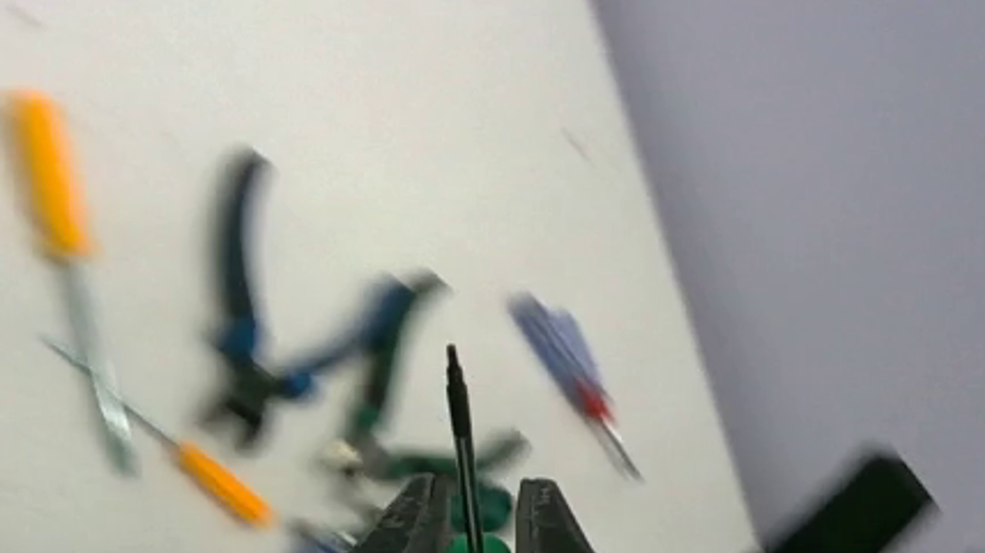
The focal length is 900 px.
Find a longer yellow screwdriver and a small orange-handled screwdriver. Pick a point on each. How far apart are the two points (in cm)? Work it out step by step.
Longer yellow screwdriver: at (37, 118), depth ≈ 35.5 cm
Small orange-handled screwdriver: at (231, 494), depth ≈ 39.1 cm
Gap across the image ≈ 16.7 cm
Depth gap = 39.1 - 35.5 = 3.6 cm
Straight-line distance = sqrt(gap across the image^2 + depth gap^2) = sqrt(16.7^2 + 3.6^2) = 17.1 cm
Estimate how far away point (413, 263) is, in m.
0.525
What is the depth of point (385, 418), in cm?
46.7
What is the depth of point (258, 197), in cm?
44.6
